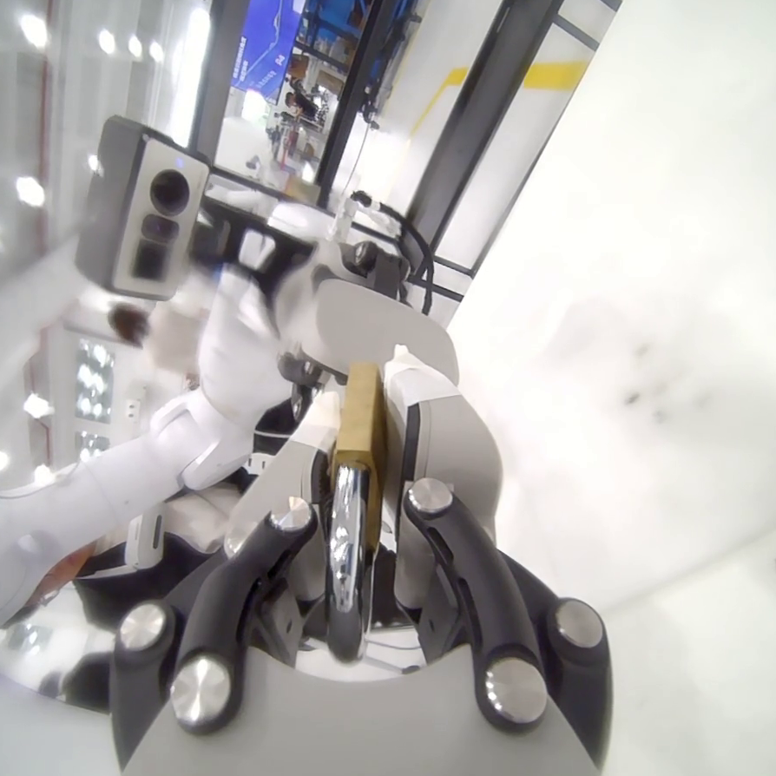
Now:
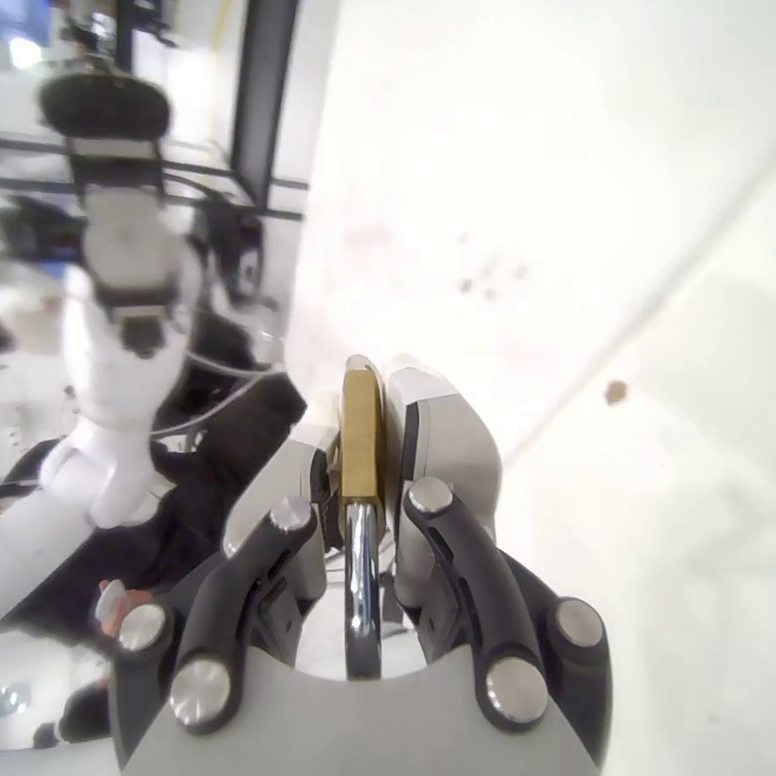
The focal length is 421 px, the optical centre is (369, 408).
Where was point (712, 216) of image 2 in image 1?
out of view
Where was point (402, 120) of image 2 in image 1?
[598, 228]
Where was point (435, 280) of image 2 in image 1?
[594, 384]
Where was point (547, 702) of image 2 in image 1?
on the gripper
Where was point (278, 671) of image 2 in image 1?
on the gripper
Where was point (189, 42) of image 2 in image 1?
[390, 126]
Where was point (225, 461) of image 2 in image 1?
hidden
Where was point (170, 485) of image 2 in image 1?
hidden
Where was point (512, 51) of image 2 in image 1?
[741, 188]
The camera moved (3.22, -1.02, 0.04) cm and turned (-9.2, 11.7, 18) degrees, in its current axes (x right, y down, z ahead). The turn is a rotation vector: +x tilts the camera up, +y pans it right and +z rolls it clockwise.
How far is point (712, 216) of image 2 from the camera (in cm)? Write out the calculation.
Match in image 1: out of view, so can't triangulate
Estimated depth: about 17.5 cm
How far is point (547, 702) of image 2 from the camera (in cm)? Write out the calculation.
Match in image 1: it moves with the camera, so can't triangulate
Estimated depth: about 5.4 cm
